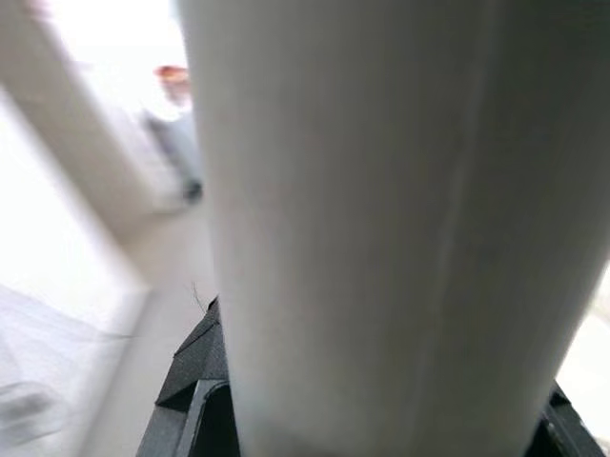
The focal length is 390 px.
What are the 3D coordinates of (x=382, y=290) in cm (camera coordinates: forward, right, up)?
(4.8, 0.9, -0.8)

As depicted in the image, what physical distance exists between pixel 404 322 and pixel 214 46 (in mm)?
41

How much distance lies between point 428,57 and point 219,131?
0.026 m

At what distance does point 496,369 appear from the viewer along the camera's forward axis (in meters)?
0.054

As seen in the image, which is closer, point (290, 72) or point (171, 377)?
point (290, 72)

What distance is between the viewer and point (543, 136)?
42 millimetres

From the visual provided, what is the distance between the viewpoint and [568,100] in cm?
4.2

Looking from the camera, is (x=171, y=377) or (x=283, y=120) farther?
(x=171, y=377)

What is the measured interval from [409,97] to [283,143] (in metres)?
0.015

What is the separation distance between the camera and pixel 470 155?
0.042m

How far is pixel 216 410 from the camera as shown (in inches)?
2.45

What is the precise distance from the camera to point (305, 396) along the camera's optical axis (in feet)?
0.188

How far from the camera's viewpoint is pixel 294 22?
0.041m

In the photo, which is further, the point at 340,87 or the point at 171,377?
the point at 171,377

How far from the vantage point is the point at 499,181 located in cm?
4.3

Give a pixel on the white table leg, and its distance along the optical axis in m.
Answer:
[400, 218], 0.044 m

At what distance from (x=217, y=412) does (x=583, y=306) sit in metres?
0.058

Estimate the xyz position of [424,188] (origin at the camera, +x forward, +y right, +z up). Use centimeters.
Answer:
(4.3, 1.3, 0.4)
